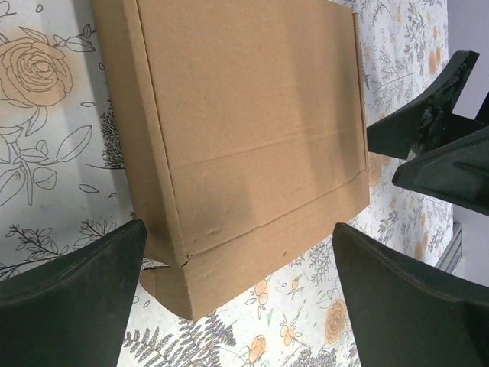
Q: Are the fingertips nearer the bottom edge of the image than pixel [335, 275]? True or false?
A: false
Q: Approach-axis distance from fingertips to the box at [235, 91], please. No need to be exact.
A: 0.06 m
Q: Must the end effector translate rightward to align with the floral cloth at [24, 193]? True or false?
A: false
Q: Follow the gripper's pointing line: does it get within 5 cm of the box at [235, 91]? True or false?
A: true
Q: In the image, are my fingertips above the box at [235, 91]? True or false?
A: false
